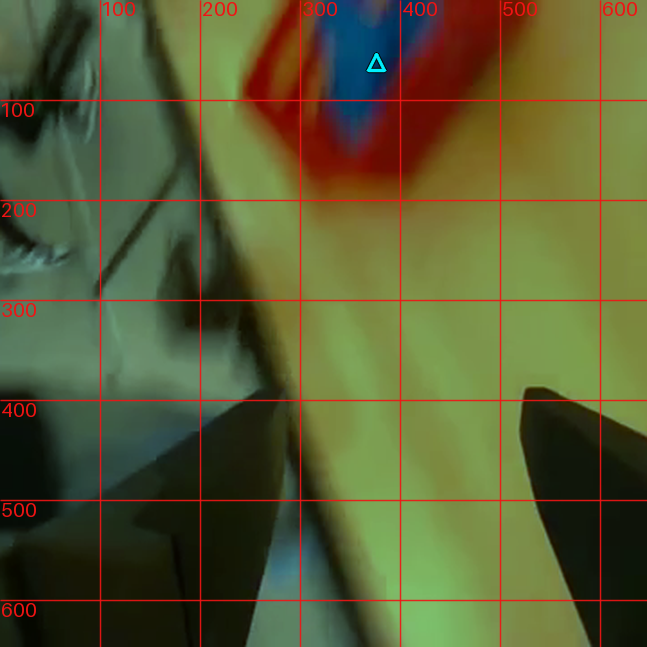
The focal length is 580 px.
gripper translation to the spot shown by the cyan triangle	left 0.0 in, up 2.9 in, forward 8.9 in
